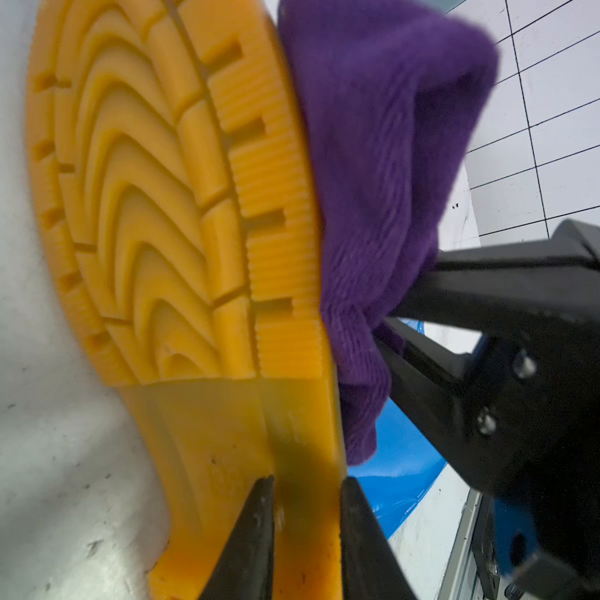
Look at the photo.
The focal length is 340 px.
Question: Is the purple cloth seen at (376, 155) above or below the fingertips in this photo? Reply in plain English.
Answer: In the photo, the purple cloth seen at (376, 155) is above the fingertips.

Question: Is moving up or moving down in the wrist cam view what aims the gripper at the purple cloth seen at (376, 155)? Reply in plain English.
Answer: Should be up.

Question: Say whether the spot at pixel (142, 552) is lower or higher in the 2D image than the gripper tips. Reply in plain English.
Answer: In the 2D image, the spot at pixel (142, 552) appears lower than the gripper tips.

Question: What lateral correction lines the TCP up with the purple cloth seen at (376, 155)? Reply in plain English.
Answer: About 1.5cm right, I think.

